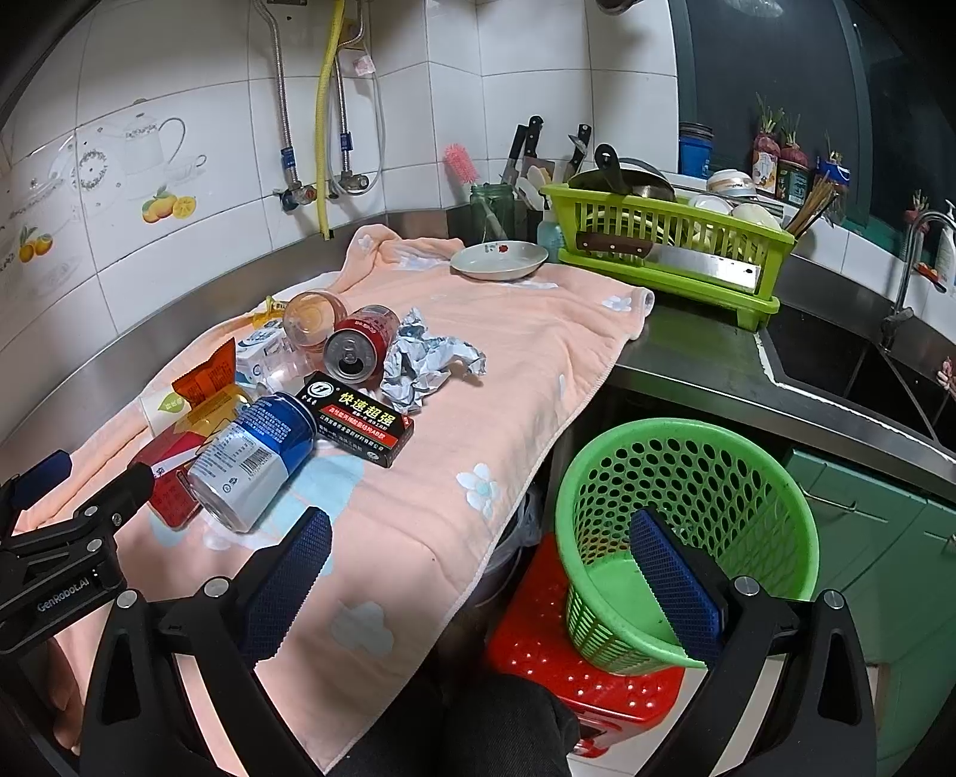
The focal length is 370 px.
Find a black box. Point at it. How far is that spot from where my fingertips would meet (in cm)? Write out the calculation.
Where the fingertips would meet: at (479, 508), depth ≈ 12.9 cm
Black box: at (358, 418), depth ≈ 29.5 cm
Forward = object depth − fingertip depth = 29.5 − 12.9 = 16.6 cm
Right of the fingertips ≈ -10.0 cm
Down from the fingertips ≈ -2.7 cm
Straight-line distance = √(forward² + right² + down²) = √(16.6² + (-10.0)² + (-2.7)²) = 19.6 cm
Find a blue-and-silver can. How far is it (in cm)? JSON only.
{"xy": [254, 459], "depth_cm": 23.2}
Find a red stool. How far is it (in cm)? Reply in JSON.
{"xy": [555, 663], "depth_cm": 38.5}
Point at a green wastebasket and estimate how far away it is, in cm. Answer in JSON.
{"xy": [686, 525], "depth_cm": 41.4}
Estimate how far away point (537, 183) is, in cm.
69.3
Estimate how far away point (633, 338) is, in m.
0.445
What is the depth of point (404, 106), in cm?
58.2
